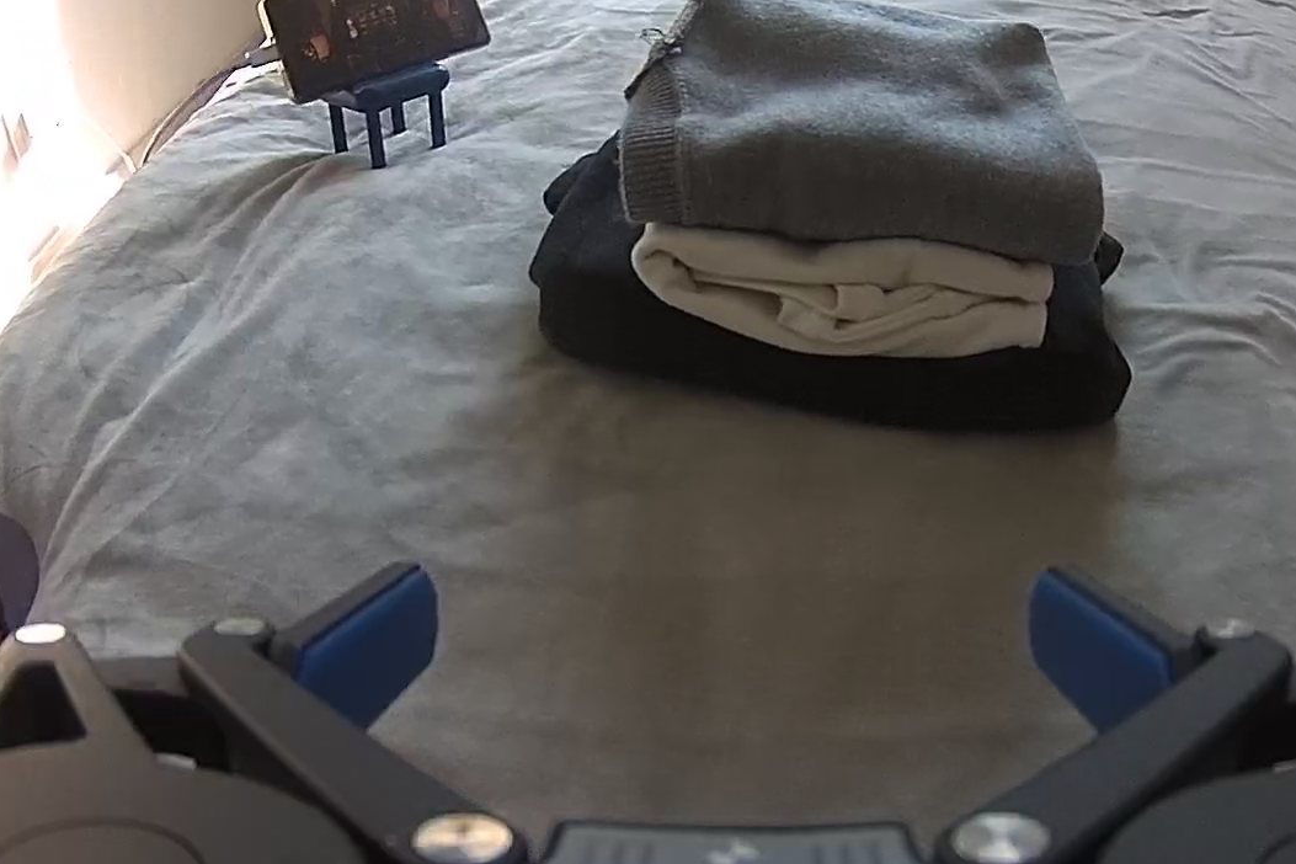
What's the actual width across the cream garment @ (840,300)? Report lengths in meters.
0.046 meters

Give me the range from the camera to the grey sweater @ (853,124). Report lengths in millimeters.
355 millimeters

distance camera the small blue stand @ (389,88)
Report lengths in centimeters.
56.0 centimeters

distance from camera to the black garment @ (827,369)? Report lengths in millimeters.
386 millimeters

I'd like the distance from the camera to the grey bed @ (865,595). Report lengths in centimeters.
33.0 centimeters

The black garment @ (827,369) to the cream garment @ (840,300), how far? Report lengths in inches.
1.3 inches

